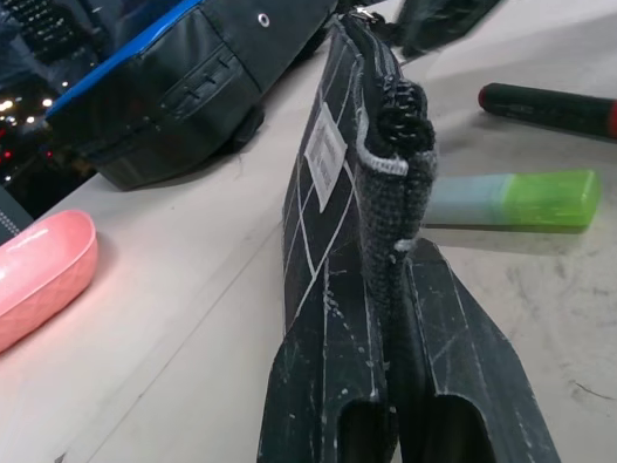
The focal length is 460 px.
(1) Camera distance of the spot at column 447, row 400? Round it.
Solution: 6 centimetres
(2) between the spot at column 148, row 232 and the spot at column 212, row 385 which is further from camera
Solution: The spot at column 148, row 232
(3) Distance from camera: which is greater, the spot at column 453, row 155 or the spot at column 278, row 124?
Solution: The spot at column 278, row 124
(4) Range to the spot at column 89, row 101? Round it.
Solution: 41 centimetres
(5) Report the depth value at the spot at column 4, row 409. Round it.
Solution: 28 centimetres
